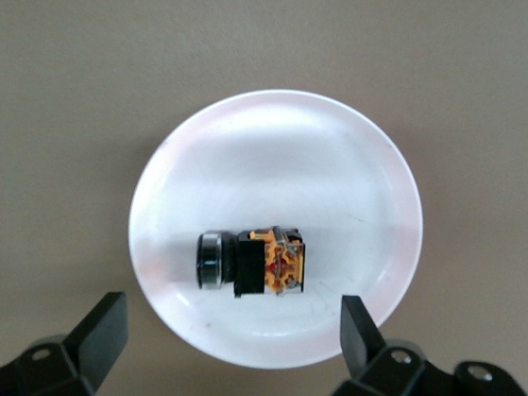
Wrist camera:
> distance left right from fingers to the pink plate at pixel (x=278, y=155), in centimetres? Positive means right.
2.3
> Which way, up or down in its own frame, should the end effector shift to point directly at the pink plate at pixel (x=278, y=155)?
up
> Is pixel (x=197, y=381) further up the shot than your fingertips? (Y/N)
N
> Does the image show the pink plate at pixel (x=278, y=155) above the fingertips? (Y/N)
Y
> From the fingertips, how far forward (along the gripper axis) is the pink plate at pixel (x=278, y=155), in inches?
3.2
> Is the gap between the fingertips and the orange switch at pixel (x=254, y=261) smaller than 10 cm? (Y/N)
Y
